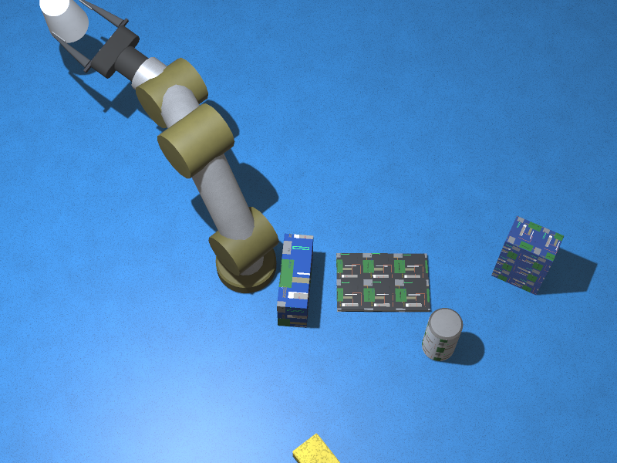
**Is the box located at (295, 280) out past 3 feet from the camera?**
yes

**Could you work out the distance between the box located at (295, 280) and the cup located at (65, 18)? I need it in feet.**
about 2.2 feet

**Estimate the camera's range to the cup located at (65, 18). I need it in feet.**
about 6.1 feet

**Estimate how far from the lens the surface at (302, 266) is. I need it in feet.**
about 6.3 feet

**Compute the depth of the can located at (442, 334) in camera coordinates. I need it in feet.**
about 6.0 feet

